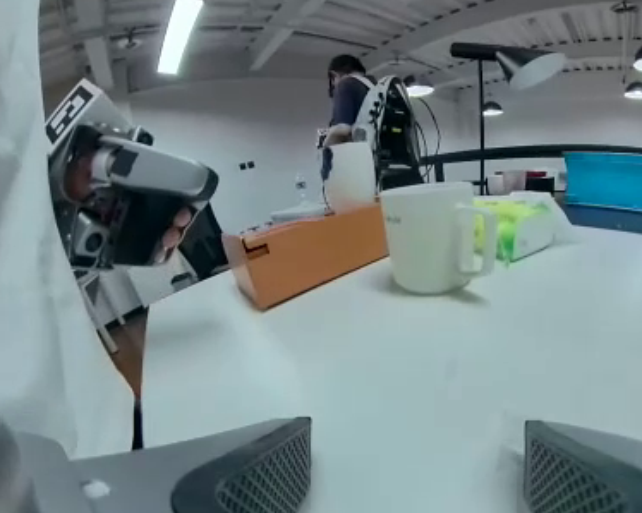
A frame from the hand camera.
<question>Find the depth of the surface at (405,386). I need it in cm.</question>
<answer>about 13.4 cm</answer>
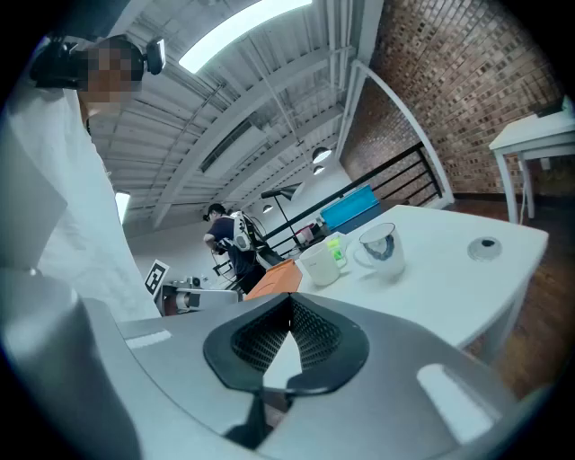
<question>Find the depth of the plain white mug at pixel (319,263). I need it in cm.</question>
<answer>about 34.6 cm</answer>
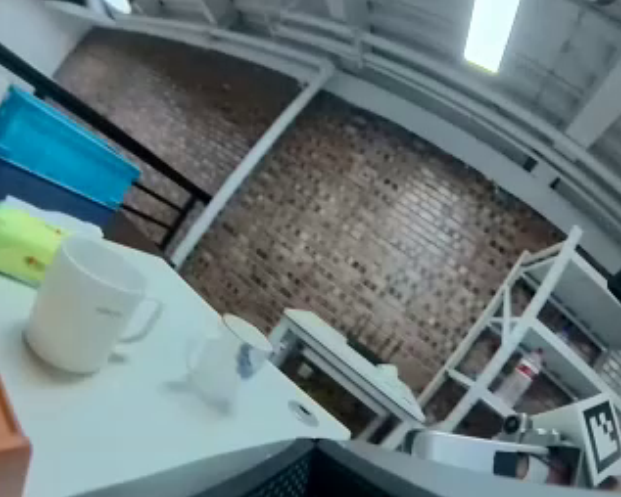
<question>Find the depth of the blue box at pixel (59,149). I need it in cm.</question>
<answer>about 61.7 cm</answer>
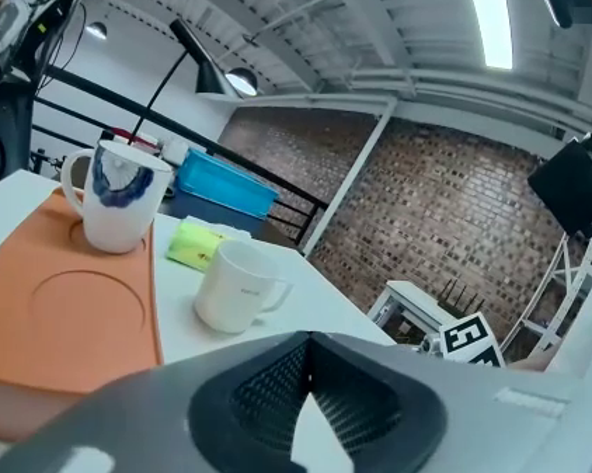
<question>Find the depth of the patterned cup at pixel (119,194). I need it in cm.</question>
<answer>about 14.8 cm</answer>
